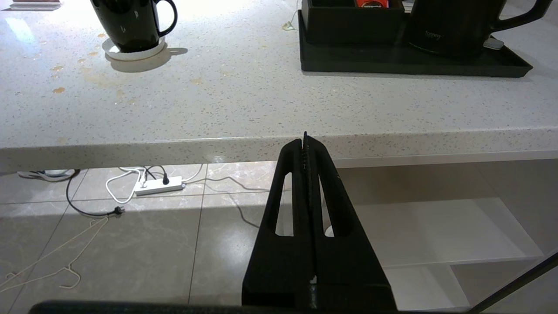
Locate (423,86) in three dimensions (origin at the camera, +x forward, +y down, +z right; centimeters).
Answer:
(38.4, -10.0, 19.4)

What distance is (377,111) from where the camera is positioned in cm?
34.4

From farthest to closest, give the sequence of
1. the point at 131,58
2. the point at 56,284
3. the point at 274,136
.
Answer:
the point at 56,284
the point at 131,58
the point at 274,136

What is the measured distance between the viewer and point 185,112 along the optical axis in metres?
0.34

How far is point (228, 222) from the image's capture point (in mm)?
1252

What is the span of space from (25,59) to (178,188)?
99.2cm

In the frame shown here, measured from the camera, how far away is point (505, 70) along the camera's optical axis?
40.9 cm

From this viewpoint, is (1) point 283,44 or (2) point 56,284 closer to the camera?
(1) point 283,44

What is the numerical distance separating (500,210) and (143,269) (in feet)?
3.99

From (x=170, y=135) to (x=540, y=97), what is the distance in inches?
18.74

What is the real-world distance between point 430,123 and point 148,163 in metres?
0.34

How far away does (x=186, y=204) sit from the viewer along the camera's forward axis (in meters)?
1.31

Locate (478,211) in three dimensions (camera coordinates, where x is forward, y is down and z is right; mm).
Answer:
(679, 126, 476)

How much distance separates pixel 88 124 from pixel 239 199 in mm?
1027

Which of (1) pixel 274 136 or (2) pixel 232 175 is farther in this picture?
(2) pixel 232 175

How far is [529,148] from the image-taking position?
351mm

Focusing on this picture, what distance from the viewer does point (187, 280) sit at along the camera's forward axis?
1.10 metres

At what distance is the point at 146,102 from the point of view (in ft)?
1.16

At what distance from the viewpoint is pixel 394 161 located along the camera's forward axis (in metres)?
0.35

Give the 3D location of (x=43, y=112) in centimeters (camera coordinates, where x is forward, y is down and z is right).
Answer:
(34.2, -5.8, -29.4)

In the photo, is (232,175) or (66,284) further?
(232,175)

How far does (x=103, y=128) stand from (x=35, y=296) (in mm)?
1170

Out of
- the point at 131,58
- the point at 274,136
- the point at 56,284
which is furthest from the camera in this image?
the point at 56,284
